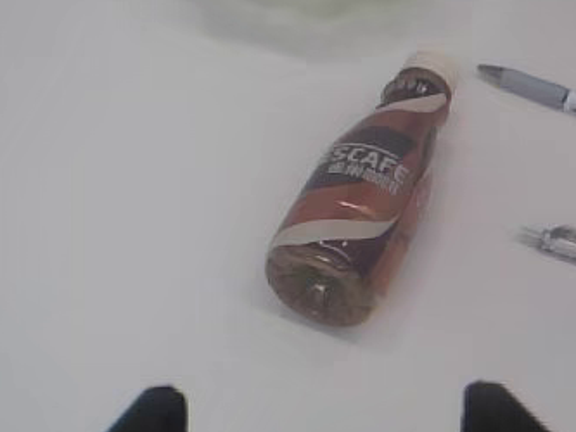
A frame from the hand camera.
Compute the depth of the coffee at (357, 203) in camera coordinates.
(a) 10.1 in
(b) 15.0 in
(b)
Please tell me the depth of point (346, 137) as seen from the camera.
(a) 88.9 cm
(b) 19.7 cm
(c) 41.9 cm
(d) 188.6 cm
(c)
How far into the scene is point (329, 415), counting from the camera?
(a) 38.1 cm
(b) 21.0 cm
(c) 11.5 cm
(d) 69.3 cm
(a)
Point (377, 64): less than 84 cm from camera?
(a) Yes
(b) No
(a)
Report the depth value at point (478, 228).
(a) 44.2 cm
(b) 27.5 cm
(a)
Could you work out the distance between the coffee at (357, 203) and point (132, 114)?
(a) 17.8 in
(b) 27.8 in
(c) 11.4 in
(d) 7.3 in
(d)
